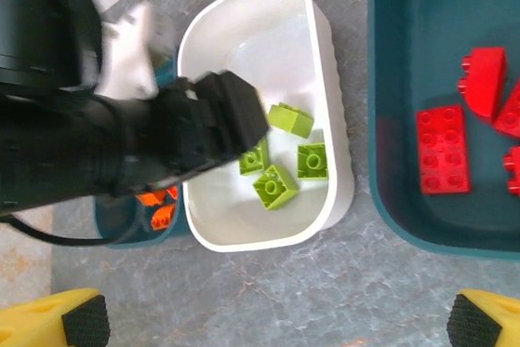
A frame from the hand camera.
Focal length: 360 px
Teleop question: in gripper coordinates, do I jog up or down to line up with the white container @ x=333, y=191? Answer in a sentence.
It's down.

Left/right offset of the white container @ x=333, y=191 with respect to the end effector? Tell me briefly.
Probably 1.6 inches to the right.

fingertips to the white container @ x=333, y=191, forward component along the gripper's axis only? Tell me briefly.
6.4 inches forward.

